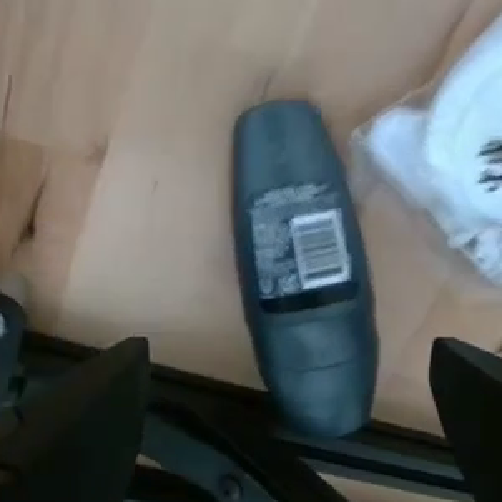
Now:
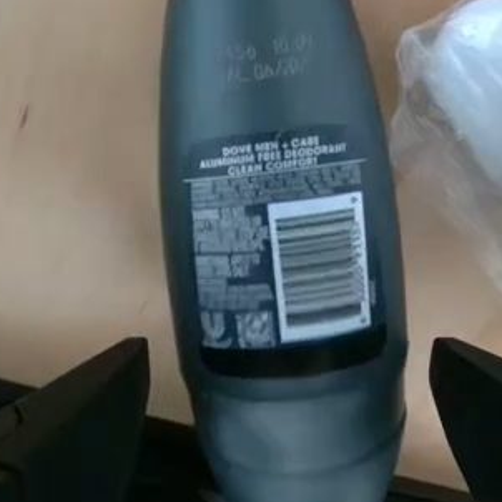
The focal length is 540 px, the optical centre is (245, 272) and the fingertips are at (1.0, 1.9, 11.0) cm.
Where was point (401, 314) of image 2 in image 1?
[367, 278]
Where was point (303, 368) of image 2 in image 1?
[315, 302]
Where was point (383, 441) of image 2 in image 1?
[363, 348]
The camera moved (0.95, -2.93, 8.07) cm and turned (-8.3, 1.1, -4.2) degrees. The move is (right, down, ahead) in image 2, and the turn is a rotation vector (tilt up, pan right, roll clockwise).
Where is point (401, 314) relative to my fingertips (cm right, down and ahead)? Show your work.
In image 1: (367, 278)
Lens distortion: small
Without the rotation = (367, 278) rotated by (8.3, -1.1, 4.2) degrees = (359, 208)
Shift in y = 208 - 314 = -106 px
Pixels from centre = 208 - 272 = -64 px
Depth = (focal length * move down - pixels from centre * move ahead) / shift = (540 * (-2.93) - (-64) * 8.07) / (-106) = (-1582.2 - (-516.48)) / (-106) = -1065.72 / (-106) = 10.1 cm
Right of the camera = (x - centre x) * depth / focal length = (401 - 245) * 10.1 / 540 = 2.9 cm
Down from the camera = (y - centre y) * depth / focal length = (314 - 272) * 10.1 / 540 = 0.8 cm
Offset = (right, down, depth) - fingertips = (2.9, 0.8, 10.1) - (1.0, 1.9, 11.0) = (1.9, -1.1, -0.9) cm
Is that point where the fingertips would close? maybe
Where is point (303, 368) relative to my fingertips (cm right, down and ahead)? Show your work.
In image 1: (315, 302)
Lens distortion: small
Without the rotation = (315, 302) rotated by (8.3, -1.1, 4.2) degrees = (305, 228)
Shift in y = 228 - 368 = -140 px
Pixels from centre = 228 - 272 = -44 px
Depth = (focal length * move down - pixels from centre * move ahead) / shift = (540 * (-2.93) - (-44) * 8.07) / (-140) = (-1582.2 - (-355.08)) / (-140) = -1227.12 / (-140) = 8.8 cm
Right of the camera = (x - centre x) * depth / focal length = (303 - 245) * 8.8 / 540 = 0.9 cm
Down from the camera = (y - centre y) * depth / focal length = (368 - 272) * 8.8 / 540 = 1.6 cm
Offset = (right, down, depth) - fingertips = (0.9, 1.6, 8.8) - (1.0, 1.9, 11.0) = (-0.1, -0.3, -2.2) cm
Is that point where the fingertips would close? maybe
